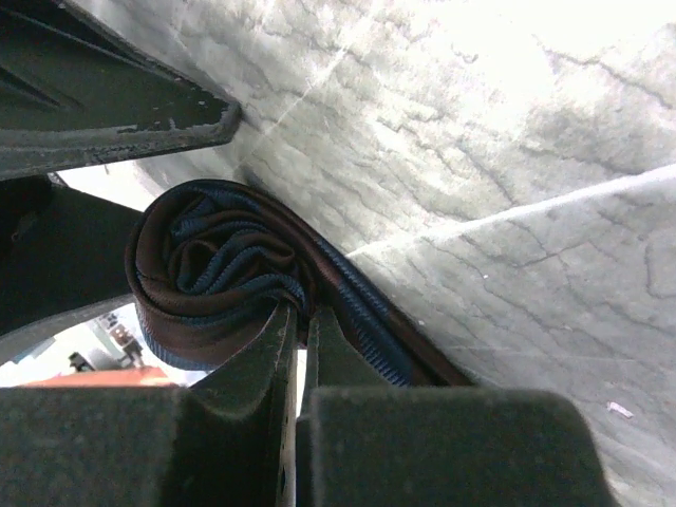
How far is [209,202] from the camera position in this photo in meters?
0.136

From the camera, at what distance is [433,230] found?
0.324 feet

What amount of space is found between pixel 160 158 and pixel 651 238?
16.8 cm

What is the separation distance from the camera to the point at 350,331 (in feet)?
0.431

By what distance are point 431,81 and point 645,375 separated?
6.5cm

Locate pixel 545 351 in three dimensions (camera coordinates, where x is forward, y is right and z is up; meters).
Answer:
(0.099, 0.044, -0.021)

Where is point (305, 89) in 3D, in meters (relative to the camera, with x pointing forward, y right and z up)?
(0.098, -0.007, 0.035)

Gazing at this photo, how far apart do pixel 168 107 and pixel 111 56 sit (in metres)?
0.021

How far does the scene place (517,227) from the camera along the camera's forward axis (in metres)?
0.083

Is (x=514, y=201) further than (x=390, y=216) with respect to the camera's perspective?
No

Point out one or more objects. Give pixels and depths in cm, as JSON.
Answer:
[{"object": "flat strip", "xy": [377, 327], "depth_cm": 12.6}, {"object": "roll", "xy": [208, 269], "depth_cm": 12.8}]

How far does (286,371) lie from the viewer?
88 millimetres

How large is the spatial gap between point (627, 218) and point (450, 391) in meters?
0.051

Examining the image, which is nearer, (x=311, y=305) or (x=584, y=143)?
(x=584, y=143)

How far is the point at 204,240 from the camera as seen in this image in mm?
131

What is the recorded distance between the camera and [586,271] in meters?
0.079

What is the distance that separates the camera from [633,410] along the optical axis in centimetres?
9.2

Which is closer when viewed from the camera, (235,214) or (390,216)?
(390,216)
